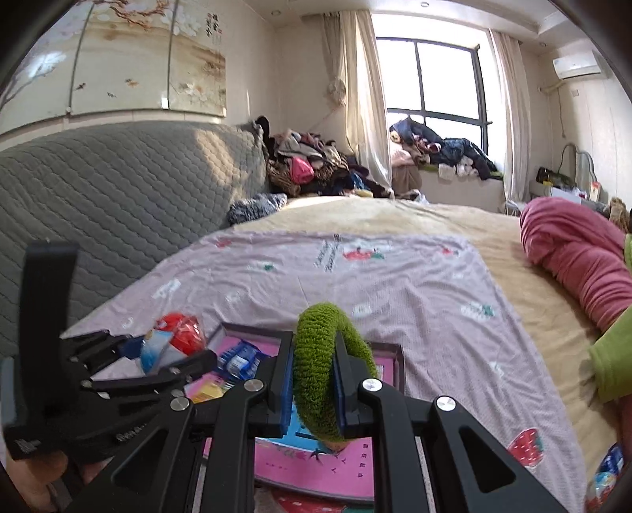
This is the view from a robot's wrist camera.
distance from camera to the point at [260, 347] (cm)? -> 38.1 cm
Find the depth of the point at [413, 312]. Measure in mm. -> 419 mm
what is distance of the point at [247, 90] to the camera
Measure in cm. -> 158.2 cm
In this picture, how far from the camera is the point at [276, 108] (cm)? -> 213.0 cm
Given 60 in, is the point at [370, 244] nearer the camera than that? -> yes
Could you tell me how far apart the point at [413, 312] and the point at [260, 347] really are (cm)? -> 27.9 cm
